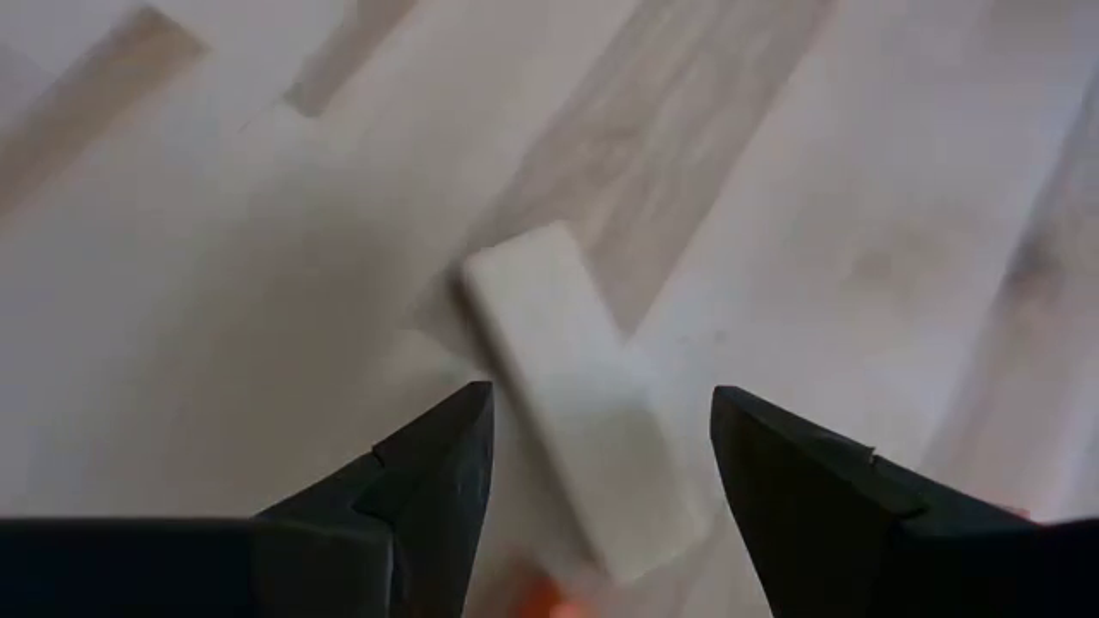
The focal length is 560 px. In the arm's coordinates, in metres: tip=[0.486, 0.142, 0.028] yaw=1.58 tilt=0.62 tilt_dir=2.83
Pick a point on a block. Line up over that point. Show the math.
Block: pixel (576, 404)
Going straight down, the gripper lands at: (580, 413)
Error right in the image ~ -0.001 m
Error up in the image ~ 0.002 m
Image right, in the arm's axes = (cos(yaw), sin(yaw)) = (cos(1.58), sin(1.58)) = (-0.009, 1.000)
Image up, in the arm's axes = (-sin(yaw), cos(yaw)) = (-1.000, -0.009)
Move = error right * image right + error up * image up = -0.001 * (-0.009, 1.000) + 0.002 * (-1.000, -0.009) = (-0.002, -0.001) m
New position = tip + move = (0.486, 0.142) + (-0.002, -0.001) = (0.484, 0.141) m
Length of the move = sqrt((-0.002)**2 + (-0.001)**2) = 0.002 m
Lined up to begin with (within 0.02 m)? 0.002 < 0.02, so yes
